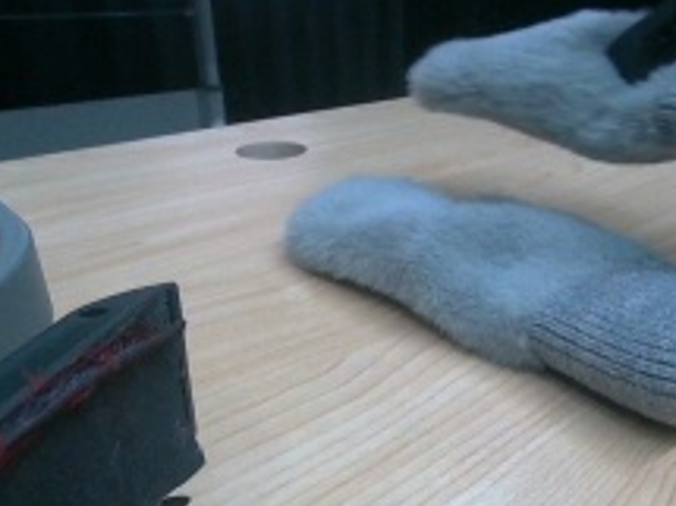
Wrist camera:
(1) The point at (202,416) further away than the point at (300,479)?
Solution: Yes
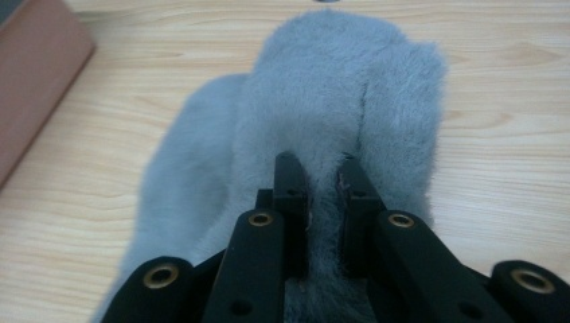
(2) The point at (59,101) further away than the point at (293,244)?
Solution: Yes
